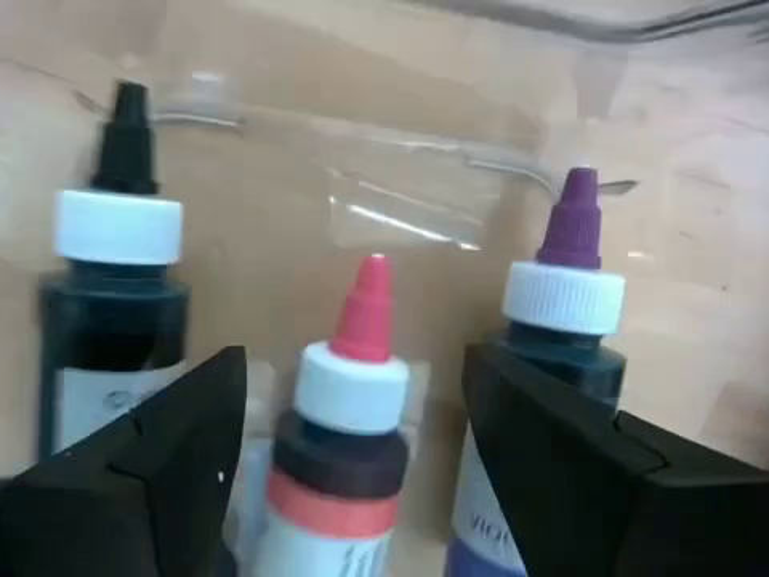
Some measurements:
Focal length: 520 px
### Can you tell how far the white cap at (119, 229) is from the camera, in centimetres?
approx. 11.4 centimetres

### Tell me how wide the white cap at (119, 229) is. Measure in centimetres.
approx. 1.5 centimetres

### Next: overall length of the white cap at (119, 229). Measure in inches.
approx. 1.1 inches

